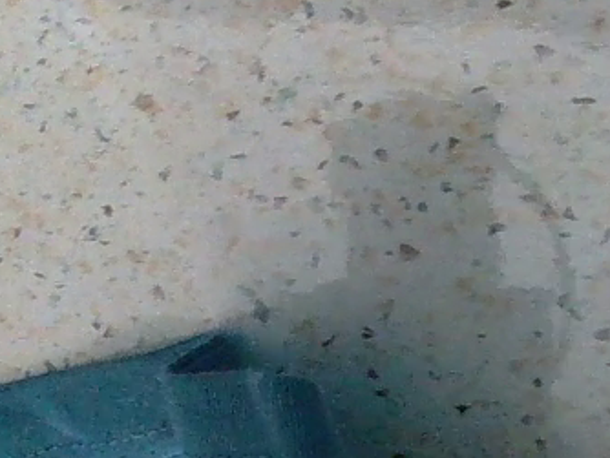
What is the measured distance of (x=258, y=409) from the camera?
11.6cm

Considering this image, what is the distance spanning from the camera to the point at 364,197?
0.124 metres

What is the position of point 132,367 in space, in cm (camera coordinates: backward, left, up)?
(-12.8, 3.1, -2.5)

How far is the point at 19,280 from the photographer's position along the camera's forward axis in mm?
134

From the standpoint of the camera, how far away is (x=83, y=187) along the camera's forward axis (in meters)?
0.130

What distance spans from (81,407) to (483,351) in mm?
73

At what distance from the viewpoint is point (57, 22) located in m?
0.128

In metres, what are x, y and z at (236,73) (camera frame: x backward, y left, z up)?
(-0.125, 0.012, 0.027)

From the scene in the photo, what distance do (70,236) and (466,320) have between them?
7.3 centimetres

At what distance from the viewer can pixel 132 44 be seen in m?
0.127

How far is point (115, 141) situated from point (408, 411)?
0.071 metres

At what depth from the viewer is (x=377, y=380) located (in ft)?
0.414

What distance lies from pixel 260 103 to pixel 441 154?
0.032m

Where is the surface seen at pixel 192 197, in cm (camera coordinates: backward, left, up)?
(-12.8, 2.0, 0.5)

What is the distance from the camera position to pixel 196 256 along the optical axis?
129 millimetres

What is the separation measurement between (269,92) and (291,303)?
37 mm

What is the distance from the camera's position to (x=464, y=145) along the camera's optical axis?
4.74 inches
